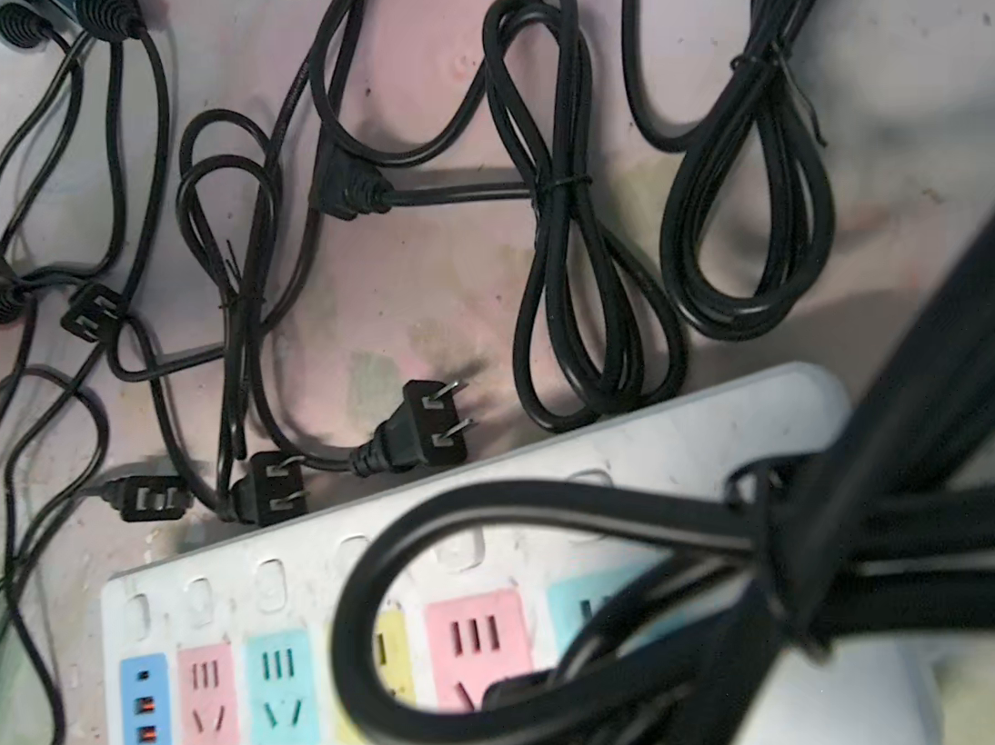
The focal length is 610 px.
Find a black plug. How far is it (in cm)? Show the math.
Position in the image: (269, 495)
Opposite edges: (231, 495), (303, 482)
Apparent size = √((303 - 231)² + (495 - 482)²) = 73 px
Physical size ≈ 2.9 cm
Distance from the camera = focal length × physical size / apparent size = 610 × 2.9 / 73 = 24.2 cm
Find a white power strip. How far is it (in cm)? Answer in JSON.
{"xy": [221, 704], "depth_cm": 21.7}
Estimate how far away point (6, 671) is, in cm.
36.5
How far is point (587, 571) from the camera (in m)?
0.13
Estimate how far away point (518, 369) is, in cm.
18.4
